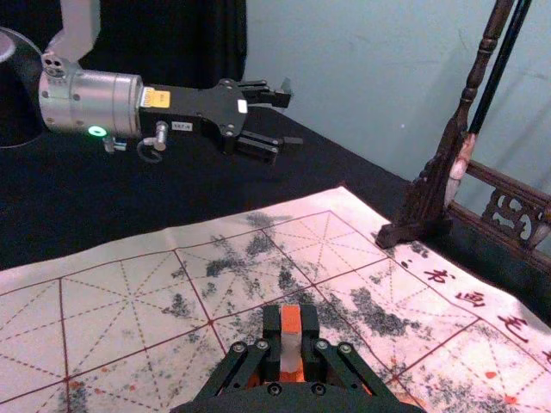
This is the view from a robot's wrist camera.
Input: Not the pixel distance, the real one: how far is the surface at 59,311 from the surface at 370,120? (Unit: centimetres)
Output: Estimated: 49.9 cm.
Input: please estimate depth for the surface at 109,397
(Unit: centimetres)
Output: 21.0 cm, roughly.
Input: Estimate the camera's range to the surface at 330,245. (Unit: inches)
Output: Close to 14.3 in.
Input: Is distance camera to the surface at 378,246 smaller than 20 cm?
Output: no
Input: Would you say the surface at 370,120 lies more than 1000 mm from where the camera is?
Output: no
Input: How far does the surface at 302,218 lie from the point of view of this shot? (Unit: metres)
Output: The camera is 0.404 m from the surface at 302,218.
